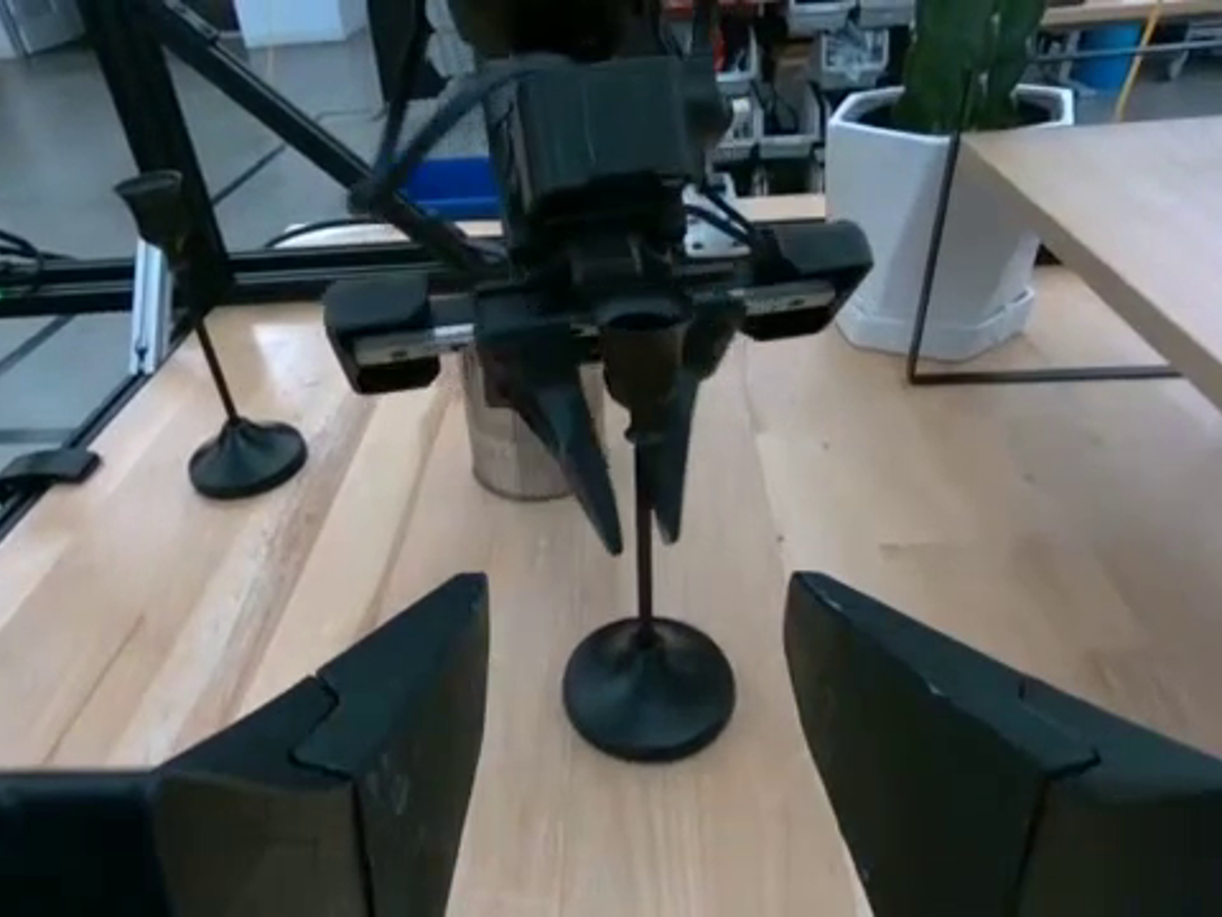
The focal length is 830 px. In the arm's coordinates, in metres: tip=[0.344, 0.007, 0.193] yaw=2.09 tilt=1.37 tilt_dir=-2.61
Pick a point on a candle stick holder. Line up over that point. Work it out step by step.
Candle stick holder: pixel (645, 686)
Going straight down, the gripper lands: below the image
Offset right in the image ~ 0.008 m
Offset up in the image ~ 0.151 m
Image right, in the arm's axes = (cos(yaw), sin(yaw)) = (cos(2.09), sin(2.09)) = (-0.496, 0.868)
Image up, in the arm's axes = (-sin(yaw), cos(yaw)) = (-0.868, -0.496)
Move = offset right * image right + offset up * image up = 0.008 * (-0.496, 0.868) + 0.151 * (-0.868, -0.496) = (-0.135, -0.068) m
Target = tip + move = (0.344, 0.007) + (-0.135, -0.068) = (0.209, -0.061) m
Length of the move = sqrt((-0.135)**2 + (-0.068)**2) = 0.151 m
Lined up to begin with (within 0.02 m)? 0.151 >= 0.02, so no
